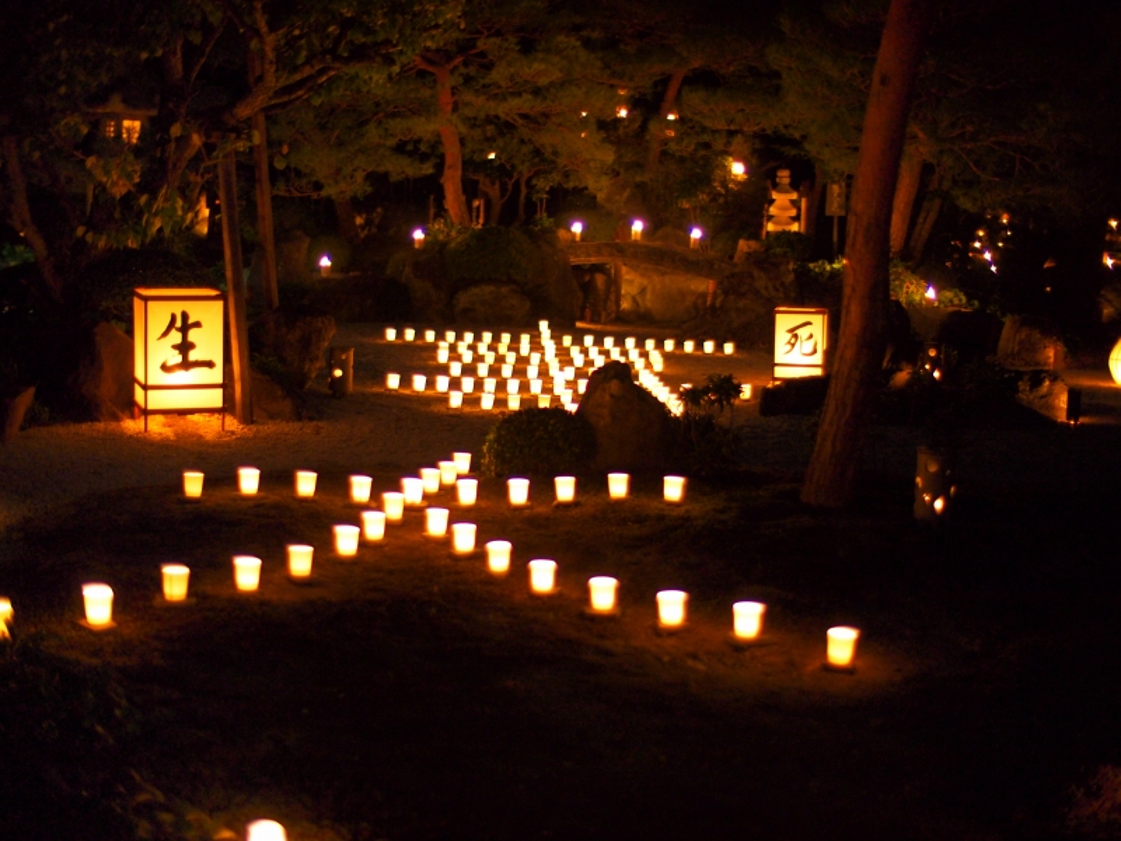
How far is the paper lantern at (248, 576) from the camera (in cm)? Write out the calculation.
Opposite edges: (247, 555), (247, 591)
Real size ≈ 19.3 cm
Size in the image = 591 − 555 = 36 px
Focal length ≈ 1280 px
Depth = focal length × real size ÷ size in the image = 1280 × 19.3 ÷ 36 = 686.2 cm
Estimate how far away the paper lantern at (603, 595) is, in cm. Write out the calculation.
Opposite edges: (603, 575), (603, 613)
Real size ≈ 20.1 cm
Size in the image = 613 − 575 = 38 px
Depth = focal length × real size ÷ size in the image = 1280 × 20.1 ÷ 38 = 677.1 cm
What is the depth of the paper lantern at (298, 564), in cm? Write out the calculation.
Opposite edges: (300, 544), (300, 580)
Real size ≈ 20.2 cm
Size in the image = 580 − 544 = 36 px
Depth = focal length × real size ÷ size in the image = 1280 × 20.2 ÷ 36 = 718.2 cm
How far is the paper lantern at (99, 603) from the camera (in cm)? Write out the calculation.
Opposite edges: (98, 582), (98, 628)
Real size ≈ 22.3 cm
Size in the image = 628 − 582 = 46 px
Depth = focal length × real size ÷ size in the image = 1280 × 22.3 ÷ 46 = 620.5 cm
